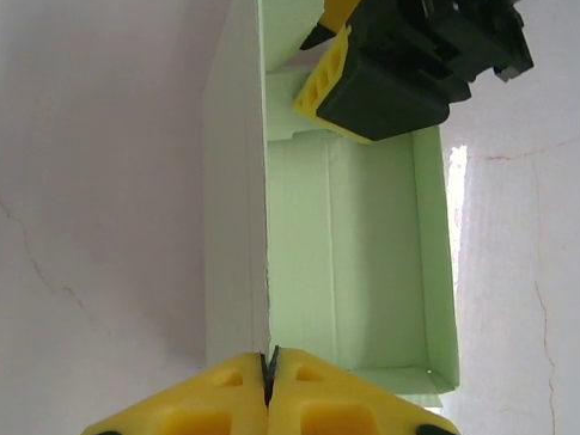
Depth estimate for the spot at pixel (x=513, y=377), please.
27.9 cm
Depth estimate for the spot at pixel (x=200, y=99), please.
26.6 cm
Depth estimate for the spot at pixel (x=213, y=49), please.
27.1 cm
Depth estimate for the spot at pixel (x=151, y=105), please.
26.1 cm
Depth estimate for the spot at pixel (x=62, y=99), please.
25.3 cm
